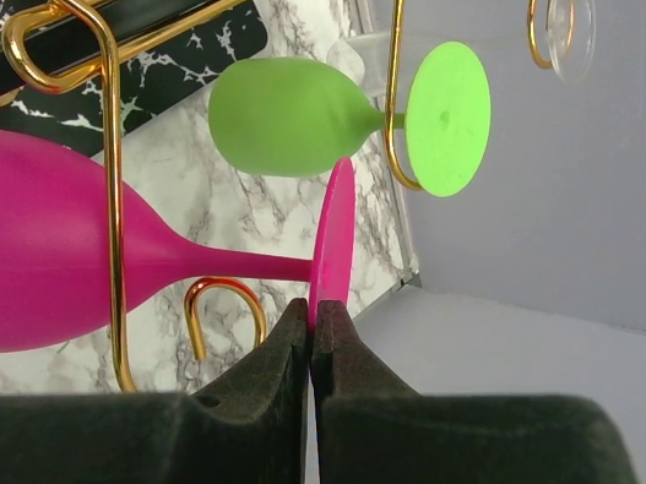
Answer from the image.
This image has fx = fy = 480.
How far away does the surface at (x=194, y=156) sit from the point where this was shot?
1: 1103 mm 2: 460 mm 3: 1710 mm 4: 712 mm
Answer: 2
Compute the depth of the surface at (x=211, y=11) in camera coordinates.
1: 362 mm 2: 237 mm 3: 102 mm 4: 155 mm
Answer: 4
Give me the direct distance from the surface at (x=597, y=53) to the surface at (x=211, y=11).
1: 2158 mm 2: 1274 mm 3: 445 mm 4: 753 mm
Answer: 3
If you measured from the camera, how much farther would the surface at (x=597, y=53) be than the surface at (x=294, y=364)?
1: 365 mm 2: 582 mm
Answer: 1
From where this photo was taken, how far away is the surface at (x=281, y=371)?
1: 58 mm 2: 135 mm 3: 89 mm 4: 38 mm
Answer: 3
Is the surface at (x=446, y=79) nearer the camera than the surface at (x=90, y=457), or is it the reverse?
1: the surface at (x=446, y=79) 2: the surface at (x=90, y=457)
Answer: 2
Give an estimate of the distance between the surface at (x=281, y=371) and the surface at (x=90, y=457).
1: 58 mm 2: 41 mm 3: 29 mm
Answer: 1
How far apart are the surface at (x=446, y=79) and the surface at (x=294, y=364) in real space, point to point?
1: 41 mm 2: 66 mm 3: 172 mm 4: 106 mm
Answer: 3
